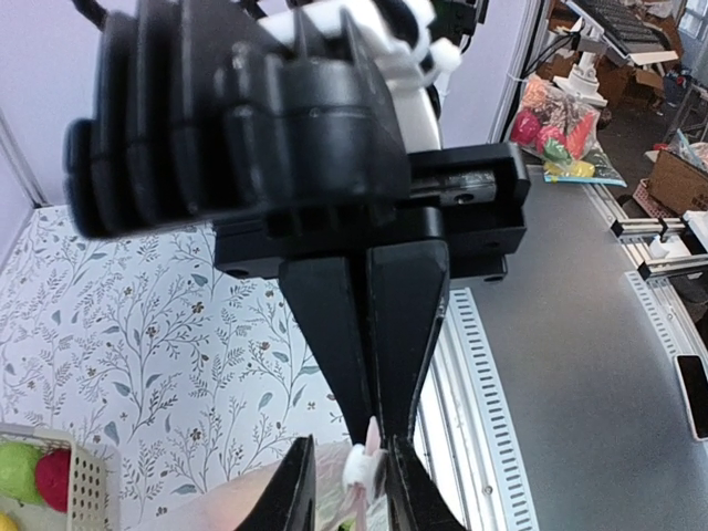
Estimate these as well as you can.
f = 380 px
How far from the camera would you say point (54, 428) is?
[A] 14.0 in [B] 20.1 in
[A]
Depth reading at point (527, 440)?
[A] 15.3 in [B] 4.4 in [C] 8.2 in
[A]
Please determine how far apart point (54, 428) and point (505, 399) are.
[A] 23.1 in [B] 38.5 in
[A]
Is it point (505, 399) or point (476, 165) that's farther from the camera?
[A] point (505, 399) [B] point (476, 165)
[A]
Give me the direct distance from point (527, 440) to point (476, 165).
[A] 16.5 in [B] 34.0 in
[A]
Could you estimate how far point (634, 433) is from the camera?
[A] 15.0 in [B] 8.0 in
[A]
